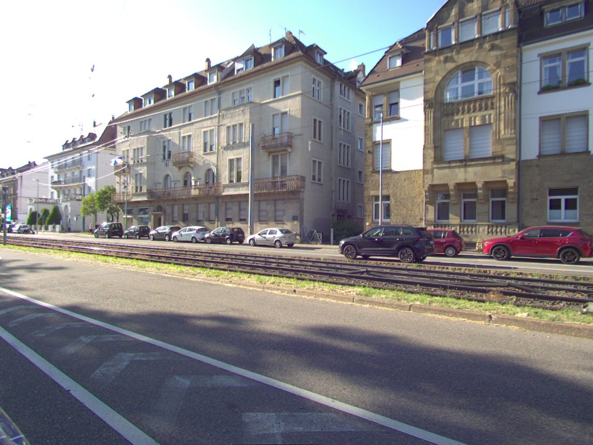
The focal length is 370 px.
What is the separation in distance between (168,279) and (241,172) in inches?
1015

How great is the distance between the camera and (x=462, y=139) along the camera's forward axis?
2331 cm

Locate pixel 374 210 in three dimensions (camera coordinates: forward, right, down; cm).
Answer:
(2777, 579, -84)

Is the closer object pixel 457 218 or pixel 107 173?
pixel 457 218

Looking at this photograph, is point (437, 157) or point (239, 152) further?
point (239, 152)

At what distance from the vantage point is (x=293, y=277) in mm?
10429

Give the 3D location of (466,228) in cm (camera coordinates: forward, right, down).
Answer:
(2356, 1055, 37)

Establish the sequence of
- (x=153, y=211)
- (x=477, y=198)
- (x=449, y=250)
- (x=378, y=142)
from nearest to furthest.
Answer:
(x=449, y=250) < (x=477, y=198) < (x=378, y=142) < (x=153, y=211)

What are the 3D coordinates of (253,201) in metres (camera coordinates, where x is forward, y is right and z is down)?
(30.33, -3.59, -1.68)

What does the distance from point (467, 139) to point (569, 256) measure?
892 cm

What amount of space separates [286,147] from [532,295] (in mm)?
25234

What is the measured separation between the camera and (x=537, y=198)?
21.6 m

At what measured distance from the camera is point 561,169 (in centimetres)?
2100

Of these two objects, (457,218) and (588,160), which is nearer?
(588,160)

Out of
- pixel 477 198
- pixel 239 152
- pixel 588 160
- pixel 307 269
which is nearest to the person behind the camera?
pixel 307 269

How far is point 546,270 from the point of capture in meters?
13.8

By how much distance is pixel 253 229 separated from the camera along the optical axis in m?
30.4

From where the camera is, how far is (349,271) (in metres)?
12.8

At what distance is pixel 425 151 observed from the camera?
24.3 m

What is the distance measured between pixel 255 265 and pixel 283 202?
1849 centimetres

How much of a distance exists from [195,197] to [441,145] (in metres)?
25.1

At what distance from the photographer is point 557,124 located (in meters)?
21.3

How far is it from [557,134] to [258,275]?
1967 centimetres
